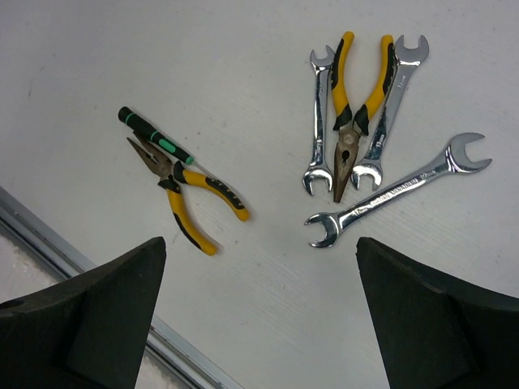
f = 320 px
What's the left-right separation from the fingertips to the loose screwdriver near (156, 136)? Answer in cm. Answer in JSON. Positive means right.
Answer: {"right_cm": -11.0}
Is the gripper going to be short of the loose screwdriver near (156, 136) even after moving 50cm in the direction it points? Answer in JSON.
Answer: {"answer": false}
